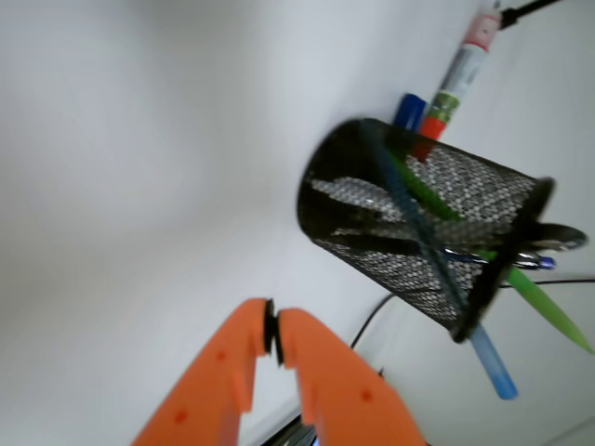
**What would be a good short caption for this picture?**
Gripper near a tipped-over mesh pen holder

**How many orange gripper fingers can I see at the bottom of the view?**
Two

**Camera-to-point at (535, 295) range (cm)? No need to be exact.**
14cm

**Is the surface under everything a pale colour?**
Yes, it is a whitish surface.

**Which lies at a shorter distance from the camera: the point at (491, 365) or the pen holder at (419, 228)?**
The point at (491, 365)

